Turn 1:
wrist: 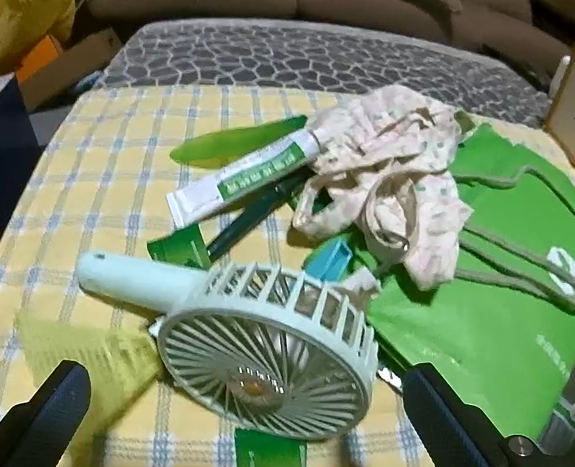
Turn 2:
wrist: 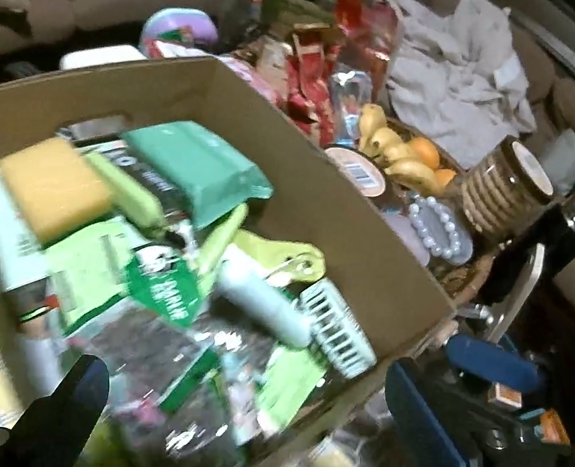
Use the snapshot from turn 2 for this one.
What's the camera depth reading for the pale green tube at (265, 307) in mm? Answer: It's about 242 millimetres away.
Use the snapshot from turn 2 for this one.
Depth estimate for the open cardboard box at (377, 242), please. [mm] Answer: Somewhere near 303 millimetres.
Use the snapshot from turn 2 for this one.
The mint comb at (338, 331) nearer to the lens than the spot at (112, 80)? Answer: yes
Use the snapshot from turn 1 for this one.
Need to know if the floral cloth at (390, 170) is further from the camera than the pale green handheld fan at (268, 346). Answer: yes
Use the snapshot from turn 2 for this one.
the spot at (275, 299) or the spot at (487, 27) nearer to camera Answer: That would be the spot at (275, 299).
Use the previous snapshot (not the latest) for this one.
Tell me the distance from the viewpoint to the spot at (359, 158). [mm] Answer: Roughly 245 millimetres from the viewpoint.
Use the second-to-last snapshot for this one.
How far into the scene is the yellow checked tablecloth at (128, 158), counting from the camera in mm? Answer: Close to 270 millimetres.
